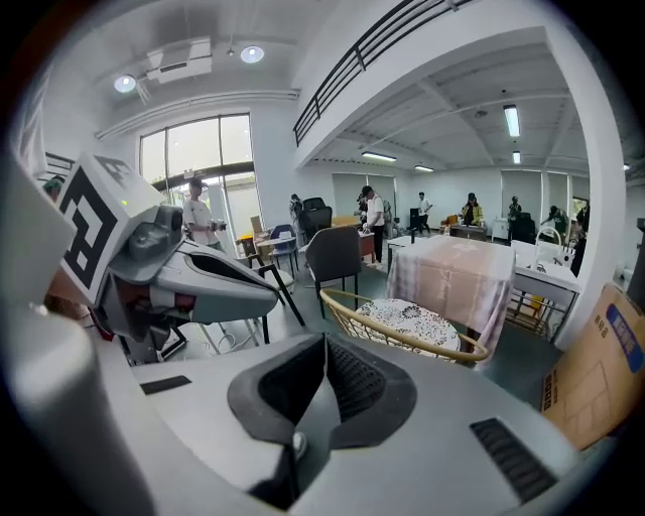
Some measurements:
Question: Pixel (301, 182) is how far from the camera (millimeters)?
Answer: Close to 4097mm.

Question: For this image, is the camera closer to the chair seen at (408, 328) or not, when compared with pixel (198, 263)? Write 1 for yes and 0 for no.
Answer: 0

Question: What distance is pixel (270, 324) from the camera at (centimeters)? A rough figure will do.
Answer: It's roughly 128cm from the lens.

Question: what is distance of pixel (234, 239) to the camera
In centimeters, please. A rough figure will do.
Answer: Approximately 408cm.

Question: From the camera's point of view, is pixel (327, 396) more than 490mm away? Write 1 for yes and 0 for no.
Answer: 1

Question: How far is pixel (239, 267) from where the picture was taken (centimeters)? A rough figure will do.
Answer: The depth is 15cm.

